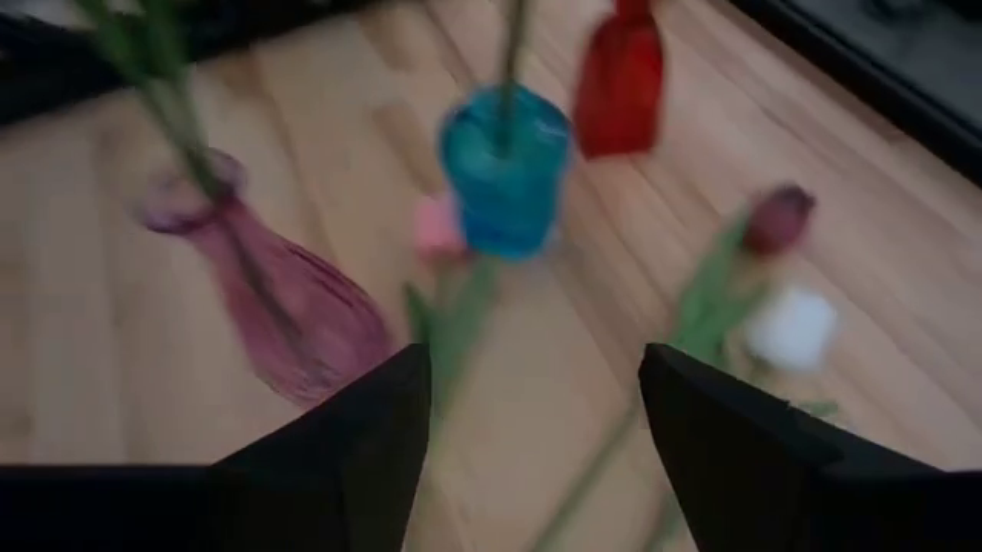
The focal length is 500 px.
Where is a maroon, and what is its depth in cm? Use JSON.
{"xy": [778, 218], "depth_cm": 27.6}
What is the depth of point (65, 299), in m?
0.312
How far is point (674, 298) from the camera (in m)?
0.287
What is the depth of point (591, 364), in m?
0.270
